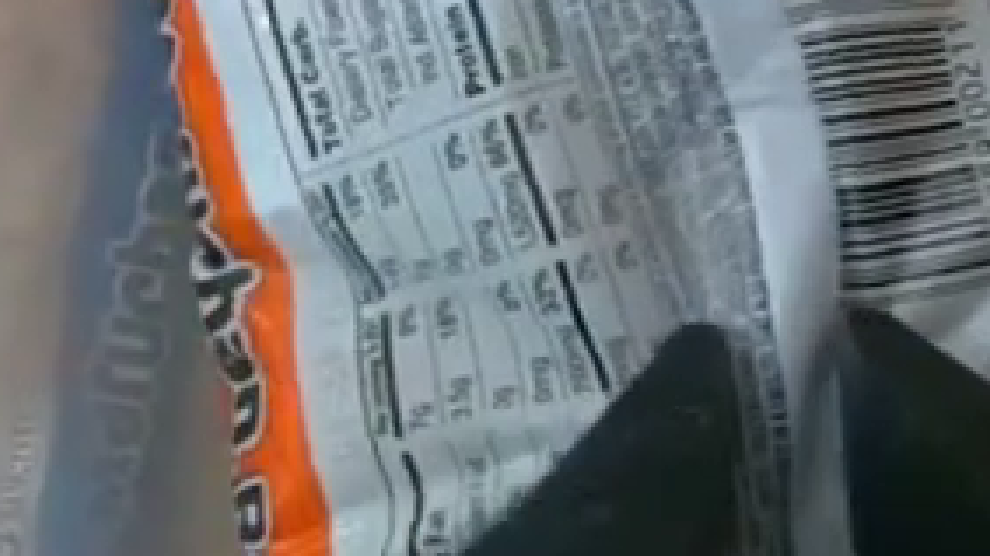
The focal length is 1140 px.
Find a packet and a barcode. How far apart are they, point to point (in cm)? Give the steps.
Packet: pixel (641, 26), depth ≈ 10.2 cm
Barcode: pixel (921, 250), depth ≈ 10.1 cm
Offset across the image ≈ 3.2 cm
Depth offset = 10.2 - 10.1 = 0.1 cm
Distance = √(offset across the image² + depth offset²) = √(3.2² + 0.1²) = 3.2 cm
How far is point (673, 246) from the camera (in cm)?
10.2
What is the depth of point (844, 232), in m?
0.10
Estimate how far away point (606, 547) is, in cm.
6.4
